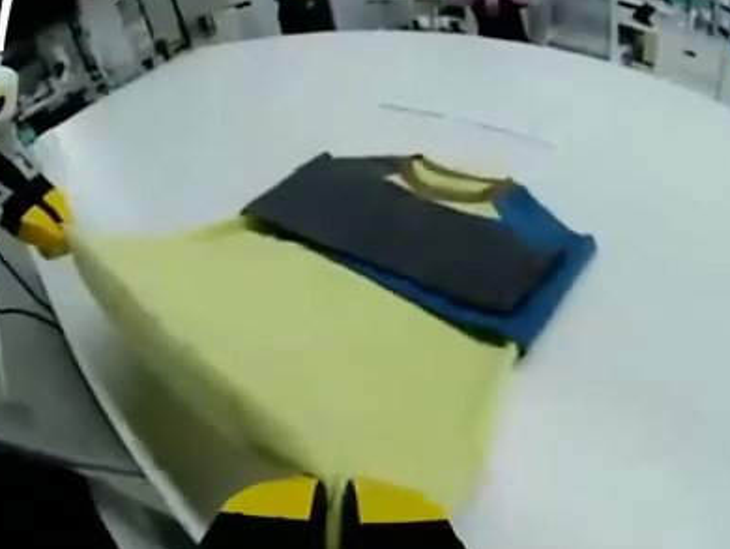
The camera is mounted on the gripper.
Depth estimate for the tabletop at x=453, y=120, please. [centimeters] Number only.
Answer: 54
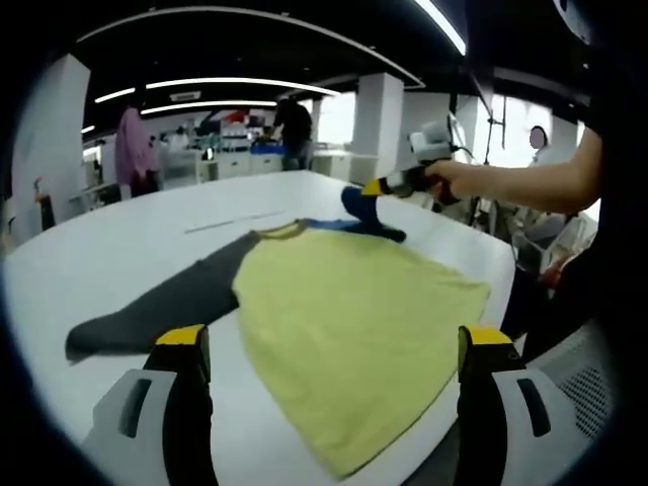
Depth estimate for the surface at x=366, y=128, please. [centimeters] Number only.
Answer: 413
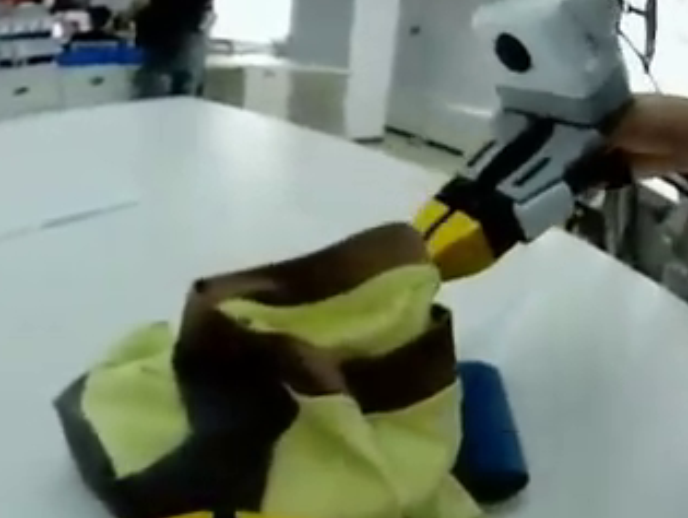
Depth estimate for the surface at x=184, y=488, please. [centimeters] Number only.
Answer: 10
